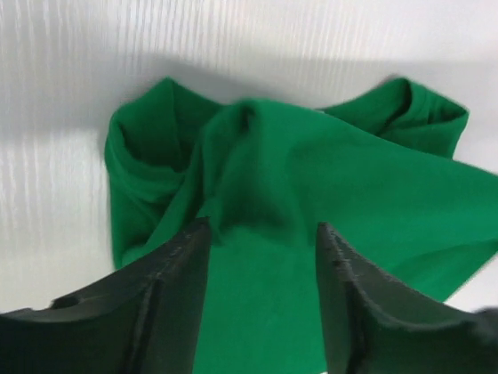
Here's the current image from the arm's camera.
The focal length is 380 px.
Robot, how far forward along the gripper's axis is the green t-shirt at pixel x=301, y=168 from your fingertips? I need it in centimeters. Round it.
6 cm
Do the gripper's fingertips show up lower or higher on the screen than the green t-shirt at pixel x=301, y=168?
lower
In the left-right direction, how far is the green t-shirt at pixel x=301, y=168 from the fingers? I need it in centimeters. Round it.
2 cm right
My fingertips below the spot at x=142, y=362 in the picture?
no
